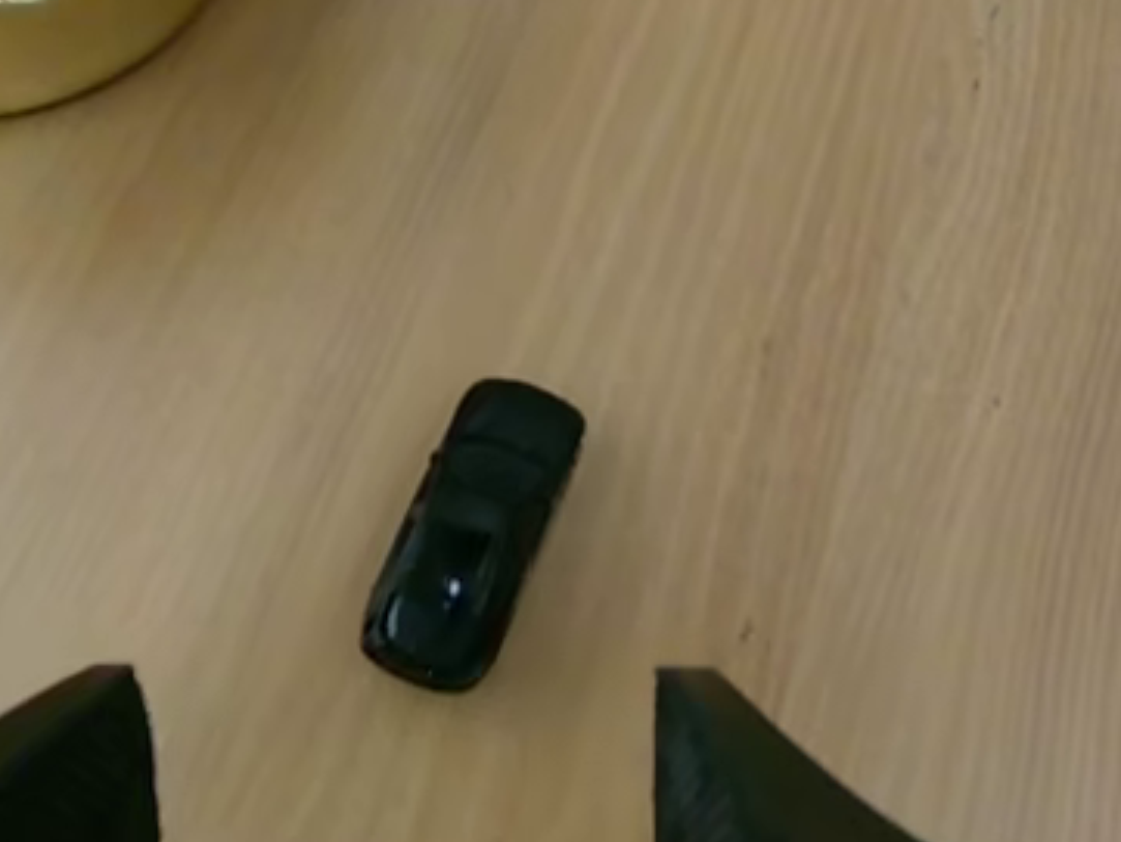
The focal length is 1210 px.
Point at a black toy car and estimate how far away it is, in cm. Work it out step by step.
Position in the image: (476, 532)
Endpoints: (408, 683), (535, 386)
Span in the image = sqrt((535 - 408)^2 + (683 - 386)^2) = 323 px
True span ≈ 6.7 cm
Distance = focal length * true span / span in the image = 1210 * 6.7 / 323 = 25.1 cm
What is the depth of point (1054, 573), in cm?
25.4
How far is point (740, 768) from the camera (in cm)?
9.7
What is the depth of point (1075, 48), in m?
0.307
